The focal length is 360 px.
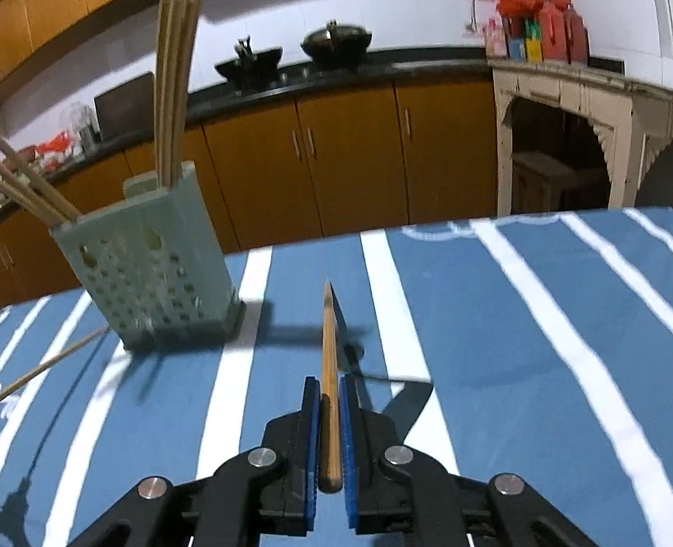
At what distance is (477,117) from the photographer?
128.1 centimetres

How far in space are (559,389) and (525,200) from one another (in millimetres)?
1209

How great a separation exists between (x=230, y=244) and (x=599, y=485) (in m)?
1.601

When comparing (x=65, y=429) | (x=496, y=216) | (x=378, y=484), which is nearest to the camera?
(x=378, y=484)

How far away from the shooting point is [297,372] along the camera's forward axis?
25.8cm

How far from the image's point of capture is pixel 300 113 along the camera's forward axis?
127.6cm

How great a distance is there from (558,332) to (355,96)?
1242 millimetres

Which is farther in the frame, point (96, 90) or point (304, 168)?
point (96, 90)

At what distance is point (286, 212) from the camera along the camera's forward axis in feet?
4.951

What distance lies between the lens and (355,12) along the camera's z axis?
148.9cm

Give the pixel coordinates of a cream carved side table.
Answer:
(619, 125)

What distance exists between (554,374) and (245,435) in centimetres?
22.0

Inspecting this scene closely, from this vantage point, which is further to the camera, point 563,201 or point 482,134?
point 482,134

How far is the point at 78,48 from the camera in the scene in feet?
4.592

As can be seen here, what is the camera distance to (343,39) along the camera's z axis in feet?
4.167

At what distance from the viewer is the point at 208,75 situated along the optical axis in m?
1.628

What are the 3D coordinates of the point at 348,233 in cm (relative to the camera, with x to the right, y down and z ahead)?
(5.3, -17.8, 158.3)

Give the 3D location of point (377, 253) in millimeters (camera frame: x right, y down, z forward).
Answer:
(44, -21, 381)

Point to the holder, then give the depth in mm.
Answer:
(152, 262), 250 mm
